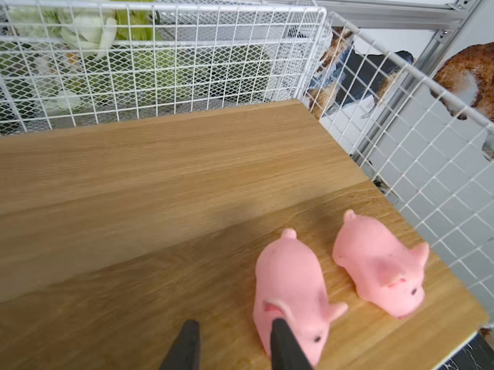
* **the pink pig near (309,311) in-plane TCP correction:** 26 mm to the right and 3 mm up
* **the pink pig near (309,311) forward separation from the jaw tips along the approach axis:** 6 mm
